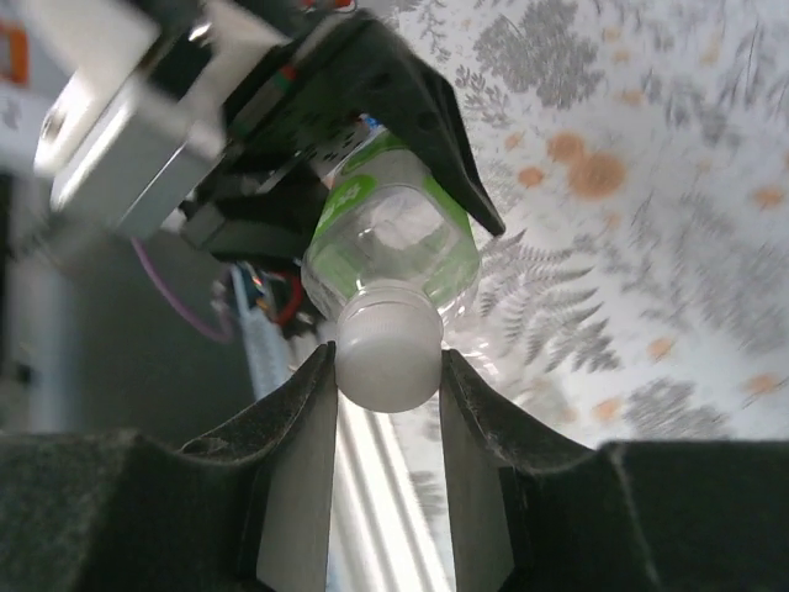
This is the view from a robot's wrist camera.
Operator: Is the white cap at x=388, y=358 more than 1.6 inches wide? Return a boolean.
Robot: False
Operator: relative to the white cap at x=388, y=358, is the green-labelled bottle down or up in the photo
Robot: Up
